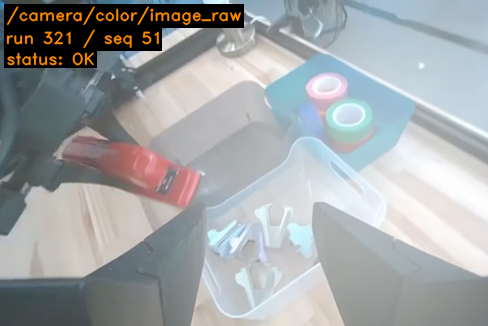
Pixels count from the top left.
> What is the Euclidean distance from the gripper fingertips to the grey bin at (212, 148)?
~41 centimeters
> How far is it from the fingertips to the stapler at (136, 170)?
~17 centimeters
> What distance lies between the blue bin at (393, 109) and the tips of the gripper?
~36 centimeters
